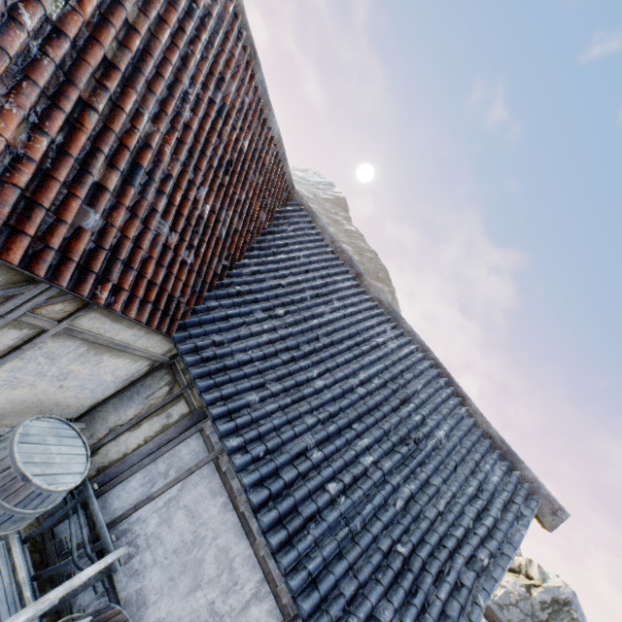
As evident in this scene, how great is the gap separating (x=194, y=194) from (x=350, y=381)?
3.30 metres

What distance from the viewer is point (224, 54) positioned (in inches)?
155

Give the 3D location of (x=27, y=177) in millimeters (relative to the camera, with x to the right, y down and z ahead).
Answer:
(-1850, -873, 2031)

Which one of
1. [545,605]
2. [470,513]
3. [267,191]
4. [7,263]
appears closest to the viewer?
[7,263]

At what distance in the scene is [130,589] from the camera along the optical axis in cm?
379

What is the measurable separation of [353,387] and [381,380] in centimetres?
55

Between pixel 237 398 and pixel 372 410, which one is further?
pixel 372 410

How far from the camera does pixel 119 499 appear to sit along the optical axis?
4152 mm

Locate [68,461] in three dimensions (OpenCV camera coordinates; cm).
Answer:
(-284, 176, 364)

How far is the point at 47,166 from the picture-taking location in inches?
85.8

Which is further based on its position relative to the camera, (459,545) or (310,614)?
(459,545)

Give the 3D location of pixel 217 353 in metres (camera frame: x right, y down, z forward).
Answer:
(-1.18, 0.53, 3.91)

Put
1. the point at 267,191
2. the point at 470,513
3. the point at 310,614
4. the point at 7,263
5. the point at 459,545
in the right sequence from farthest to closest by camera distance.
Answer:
the point at 267,191, the point at 470,513, the point at 459,545, the point at 310,614, the point at 7,263

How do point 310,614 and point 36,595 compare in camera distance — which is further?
point 36,595

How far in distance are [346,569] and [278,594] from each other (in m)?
1.10

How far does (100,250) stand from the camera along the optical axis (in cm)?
264

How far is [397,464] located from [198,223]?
4.05 m

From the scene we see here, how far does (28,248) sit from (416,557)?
4.64 m

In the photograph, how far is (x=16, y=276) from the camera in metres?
2.31

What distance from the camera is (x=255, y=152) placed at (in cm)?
526

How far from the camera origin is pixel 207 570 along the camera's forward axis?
3.74 meters

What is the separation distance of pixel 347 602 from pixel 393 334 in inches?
147

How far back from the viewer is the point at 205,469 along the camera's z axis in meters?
4.12
